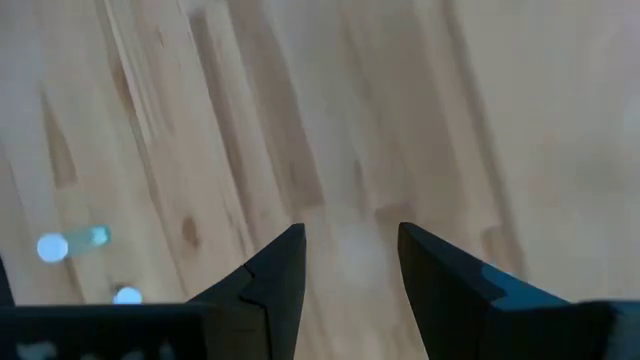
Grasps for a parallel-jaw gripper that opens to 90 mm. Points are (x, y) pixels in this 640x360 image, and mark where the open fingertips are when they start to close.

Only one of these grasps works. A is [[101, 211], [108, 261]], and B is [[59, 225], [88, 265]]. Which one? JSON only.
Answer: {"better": "B", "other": "misses"}

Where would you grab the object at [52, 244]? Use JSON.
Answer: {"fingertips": [[70, 219], [84, 262]]}

